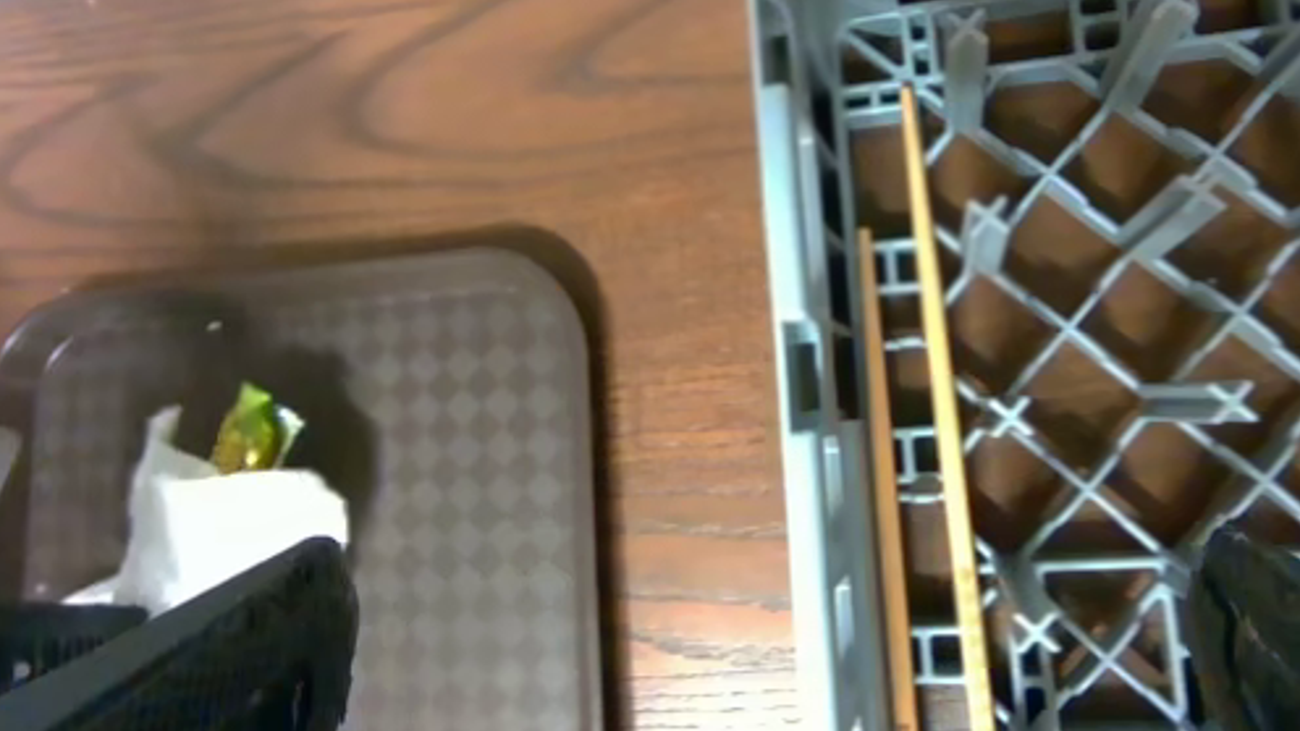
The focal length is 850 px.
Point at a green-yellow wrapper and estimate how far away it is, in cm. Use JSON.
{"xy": [260, 428], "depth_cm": 35.5}
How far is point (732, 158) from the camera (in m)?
0.343
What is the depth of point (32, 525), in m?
0.389
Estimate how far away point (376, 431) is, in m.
0.358
